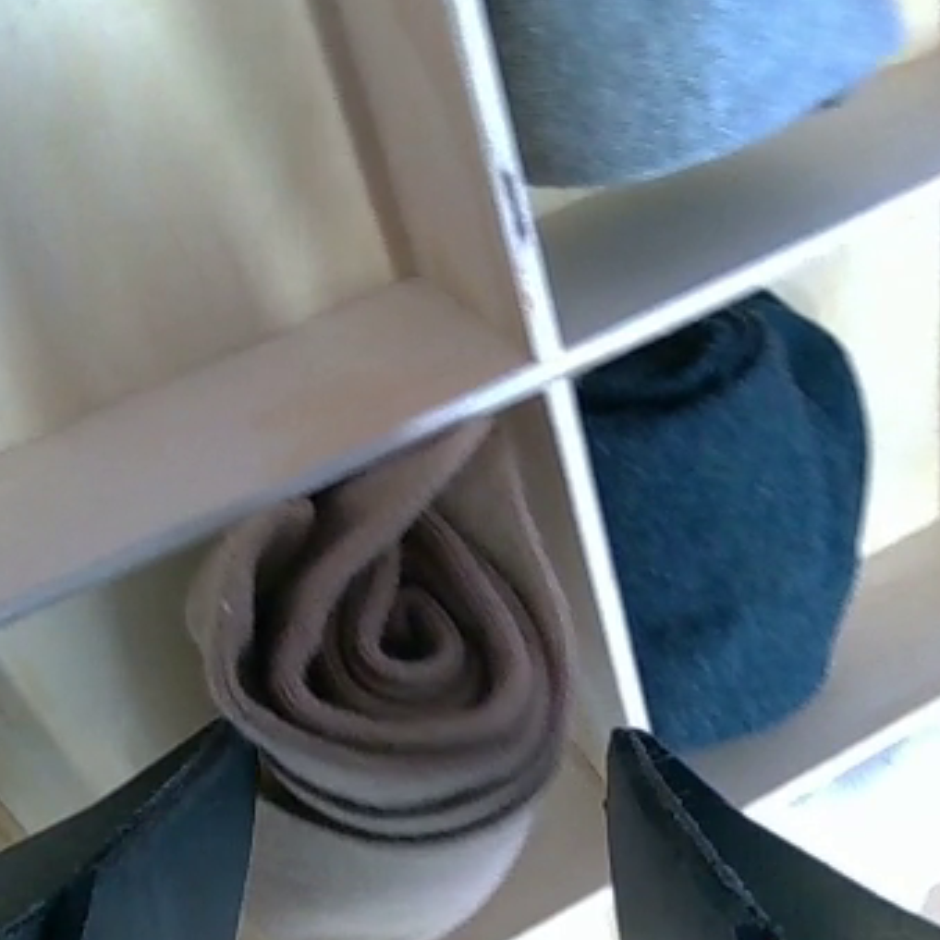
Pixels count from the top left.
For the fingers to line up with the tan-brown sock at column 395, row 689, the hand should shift 0.2in to the left.
